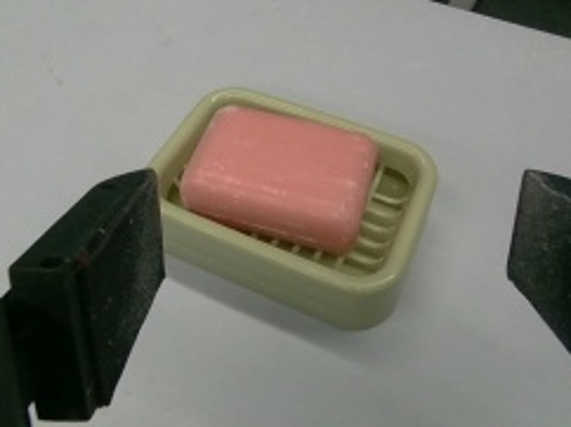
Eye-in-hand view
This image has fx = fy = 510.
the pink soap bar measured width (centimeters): 5.3
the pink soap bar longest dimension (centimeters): 7.5
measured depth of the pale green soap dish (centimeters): 19.7
